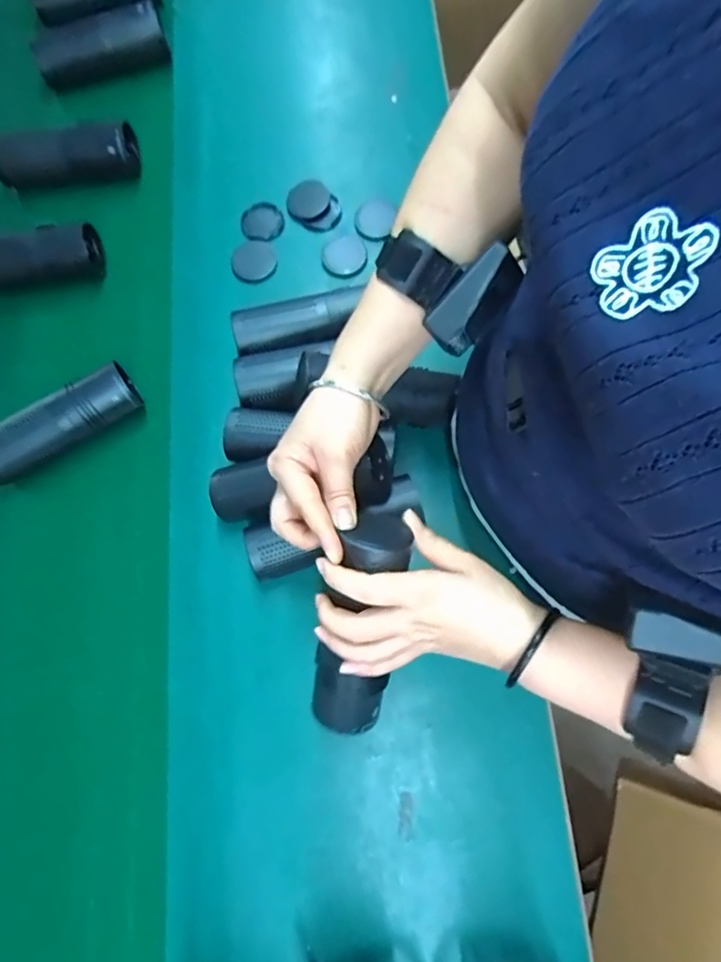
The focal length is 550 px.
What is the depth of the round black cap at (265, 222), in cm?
64.2
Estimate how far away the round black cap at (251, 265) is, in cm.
62.3
